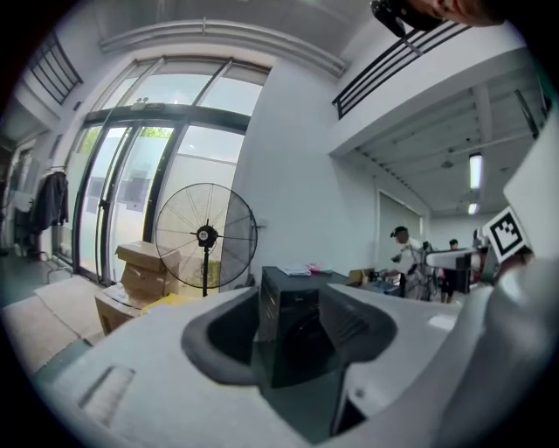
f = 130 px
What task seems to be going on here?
Unclear; no object is clearly being handled
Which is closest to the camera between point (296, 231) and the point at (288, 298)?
the point at (288, 298)
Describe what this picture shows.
A fisheye view of a bright, high-ceilinged workspace with a large black fan, cardboard boxes, tall glass doors and a few people in the background, with part of a gripper in the foreground.
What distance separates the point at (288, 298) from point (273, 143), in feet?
5.2 ft
